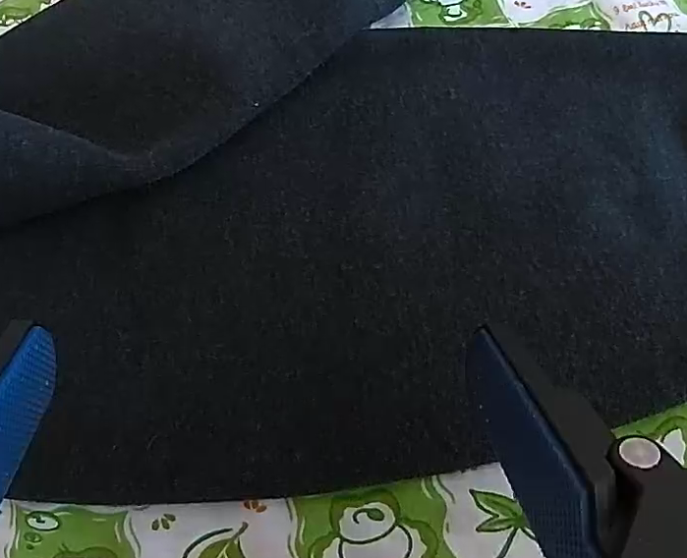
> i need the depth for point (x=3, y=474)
Looks like 0.088 m.
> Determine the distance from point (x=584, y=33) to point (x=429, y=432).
Somewhere around 0.147 m.
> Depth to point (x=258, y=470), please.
0.148 m or so.
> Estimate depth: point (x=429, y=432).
0.149 m.
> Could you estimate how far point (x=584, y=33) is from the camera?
Looks like 0.195 m.
